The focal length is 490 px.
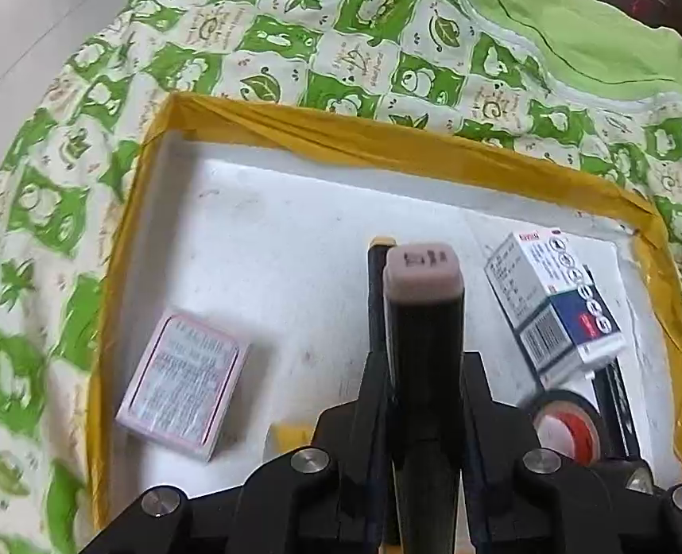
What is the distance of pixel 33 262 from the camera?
0.585ft

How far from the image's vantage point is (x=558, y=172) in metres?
0.245

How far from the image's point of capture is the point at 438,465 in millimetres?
98

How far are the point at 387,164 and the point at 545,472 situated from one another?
191mm

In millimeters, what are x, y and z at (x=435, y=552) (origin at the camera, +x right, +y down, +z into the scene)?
(22, 72, 110)

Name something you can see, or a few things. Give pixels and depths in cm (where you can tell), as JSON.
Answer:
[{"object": "black marker", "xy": [423, 325]}, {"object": "white tray", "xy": [283, 230], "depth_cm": 23.4}, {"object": "small pinkish box", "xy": [186, 380], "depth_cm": 16.0}]

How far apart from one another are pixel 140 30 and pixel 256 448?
23.9cm

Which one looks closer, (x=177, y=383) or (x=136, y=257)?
(x=177, y=383)

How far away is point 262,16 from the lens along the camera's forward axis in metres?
0.270

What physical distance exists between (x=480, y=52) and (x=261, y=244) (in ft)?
0.636

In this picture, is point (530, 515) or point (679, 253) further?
point (679, 253)

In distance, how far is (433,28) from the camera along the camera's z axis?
0.269 m

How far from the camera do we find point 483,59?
11.40 inches

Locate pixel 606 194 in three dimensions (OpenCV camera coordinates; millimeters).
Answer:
(156, -48, 254)

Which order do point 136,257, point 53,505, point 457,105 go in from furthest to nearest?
point 457,105 → point 136,257 → point 53,505

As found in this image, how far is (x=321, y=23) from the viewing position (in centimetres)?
27.2

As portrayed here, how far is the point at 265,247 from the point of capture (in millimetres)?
228

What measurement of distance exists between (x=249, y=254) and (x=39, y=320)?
101mm
